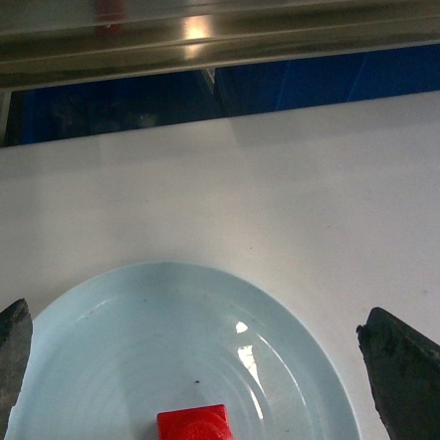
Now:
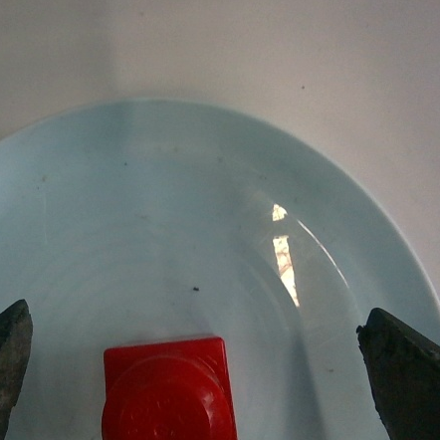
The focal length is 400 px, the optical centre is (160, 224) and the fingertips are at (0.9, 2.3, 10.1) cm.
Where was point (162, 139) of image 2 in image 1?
[168, 284]
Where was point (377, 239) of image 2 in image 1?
[305, 343]
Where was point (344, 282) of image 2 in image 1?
[289, 372]
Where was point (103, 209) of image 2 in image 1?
[131, 331]
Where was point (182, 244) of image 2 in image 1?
[186, 352]
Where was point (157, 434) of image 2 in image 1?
out of view
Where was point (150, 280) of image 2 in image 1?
[167, 377]
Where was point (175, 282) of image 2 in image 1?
[184, 378]
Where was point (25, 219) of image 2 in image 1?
[80, 340]
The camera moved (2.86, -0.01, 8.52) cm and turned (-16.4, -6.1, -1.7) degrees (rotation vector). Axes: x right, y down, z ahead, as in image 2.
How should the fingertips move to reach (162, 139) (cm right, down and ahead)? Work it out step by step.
Same point in image 1: (168, 284)
Lens distortion: small
Corrected for the turn = (168, 284) rotated by (16.4, 6.1, 1.7) degrees = (211, 169)
Parallax in x = 211 - 162 = 49 px
Pixels from centre = 211 - 160 = 51 px
Depth = (focal length * move right - pixels from centre * move ahead) / parallax = (400 * 2.86 - 51 * 8.52) / 49 = (1144 - 434.52) / 49 = 709.48 / 49 = 14.5 cm
Right of the camera = (x - centre x) * depth / focal length = (162 - 160) * 14.5 / 400 = 0.1 cm
Down from the camera = (y - centre y) * depth / focal length = (139 - 224) * 14.5 / 400 = -3.1 cm
Offset = (right, down, depth) - fingertips = (0.1, -3.1, 14.5) - (0.9, 2.3, 10.1) = (-0.8, -5.4, 4.4) cm
Between the fingers? no
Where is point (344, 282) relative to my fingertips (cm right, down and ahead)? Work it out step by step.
Same point in image 1: (289, 372)
Lens distortion: small
Corrected for the turn = (289, 372) rotated by (16.4, 6.1, 1.7) degrees = (325, 259)
Parallax in y = 259 - 282 = -23 px
Pixels from centre = 259 - 224 = 35 px
Depth = (focal length * move down - pixels from centre * move ahead) / parallax = (400 * (-0.01) - 35 * 8.52) / (-23) = (-4 - 298.2) / (-23) = -302.2 / (-23) = 13.1 cm
Right of the camera = (x - centre x) * depth / focal length = (344 - 160) * 13.1 / 400 = 6.0 cm
Down from the camera = (y - centre y) * depth / focal length = (282 - 224) * 13.1 / 400 = 1.9 cm
Offset = (right, down, depth) - fingertips = (6.0, 1.9, 13.1) - (0.9, 2.3, 10.1) = (5.1, -0.4, 3.0) cm
Between the fingers? no
